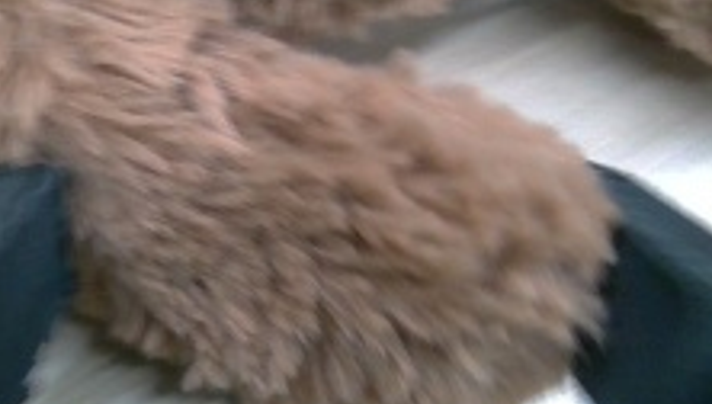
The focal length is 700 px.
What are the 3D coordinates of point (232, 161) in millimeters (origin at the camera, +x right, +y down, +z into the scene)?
(-14, -4, 75)

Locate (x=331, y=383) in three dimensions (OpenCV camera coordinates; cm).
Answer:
(-0.3, 2.1, 8.3)

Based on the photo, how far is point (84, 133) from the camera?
7.7 centimetres

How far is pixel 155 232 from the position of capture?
0.08 meters

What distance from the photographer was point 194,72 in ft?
0.26

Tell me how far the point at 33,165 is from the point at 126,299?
20 mm

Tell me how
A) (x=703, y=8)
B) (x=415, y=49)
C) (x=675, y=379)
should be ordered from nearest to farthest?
(x=675, y=379), (x=703, y=8), (x=415, y=49)

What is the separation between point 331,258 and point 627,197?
3.4 cm

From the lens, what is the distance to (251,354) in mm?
83

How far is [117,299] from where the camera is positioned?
0.09 meters

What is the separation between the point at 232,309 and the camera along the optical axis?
8.1 centimetres

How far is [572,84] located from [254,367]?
116mm

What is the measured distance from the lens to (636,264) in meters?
0.08

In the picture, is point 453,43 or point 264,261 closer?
point 264,261

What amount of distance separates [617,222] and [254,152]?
39mm

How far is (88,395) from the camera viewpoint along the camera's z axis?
108 mm

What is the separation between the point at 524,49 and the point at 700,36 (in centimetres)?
3.7

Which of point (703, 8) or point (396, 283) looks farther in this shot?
point (703, 8)

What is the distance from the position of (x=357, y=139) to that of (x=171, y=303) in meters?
0.03

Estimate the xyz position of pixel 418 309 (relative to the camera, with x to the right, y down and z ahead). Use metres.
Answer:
(0.006, 0.011, 0.077)

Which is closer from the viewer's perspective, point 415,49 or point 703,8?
point 703,8

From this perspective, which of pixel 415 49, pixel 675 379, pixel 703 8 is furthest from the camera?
pixel 415 49

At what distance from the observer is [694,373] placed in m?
0.07
